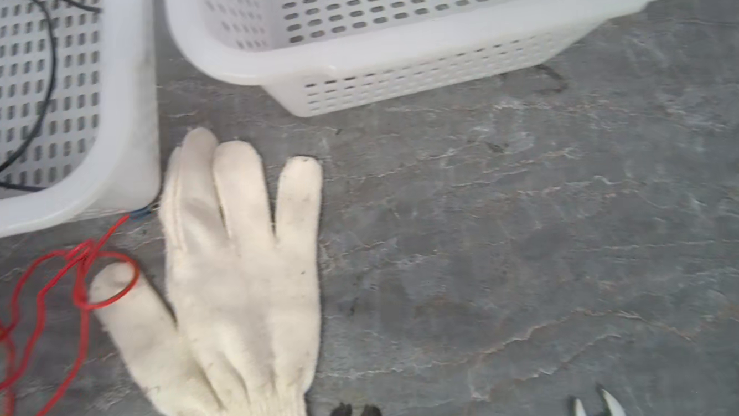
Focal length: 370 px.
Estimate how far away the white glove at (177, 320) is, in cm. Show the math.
Real size ≈ 13.3 cm
Edge pixels: (99, 319), (321, 322)
Apparent size = √((321 − 99)² + (322 − 319)²) = 222 px
Depth = focal length × real size / apparent size = 370 × 13.3 / 222 = 22.2 cm
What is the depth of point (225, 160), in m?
0.243
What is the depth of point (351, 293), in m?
0.231
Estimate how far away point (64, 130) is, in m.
0.253
